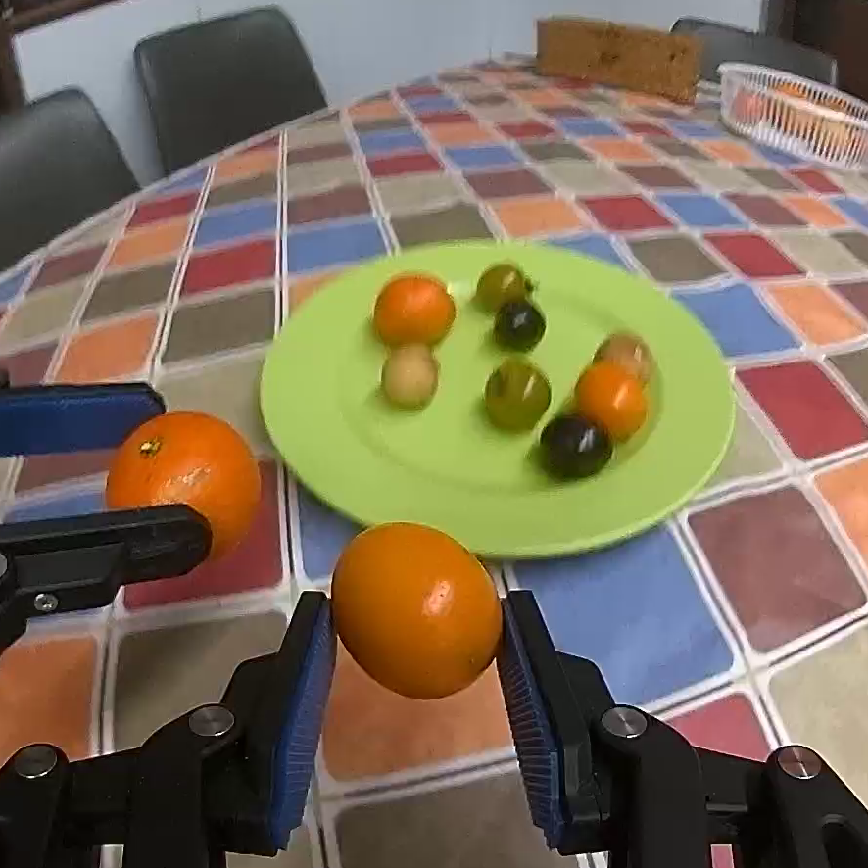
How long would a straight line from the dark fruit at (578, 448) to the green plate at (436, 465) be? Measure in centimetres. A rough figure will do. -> It's about 6 centimetres.
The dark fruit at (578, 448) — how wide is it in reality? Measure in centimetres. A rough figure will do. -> It measures about 3 centimetres.
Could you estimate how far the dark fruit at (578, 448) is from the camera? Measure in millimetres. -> 227 millimetres, roughly.
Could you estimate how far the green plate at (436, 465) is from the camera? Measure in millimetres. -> It's about 251 millimetres away.
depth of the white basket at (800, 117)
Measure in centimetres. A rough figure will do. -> Approximately 56 centimetres.
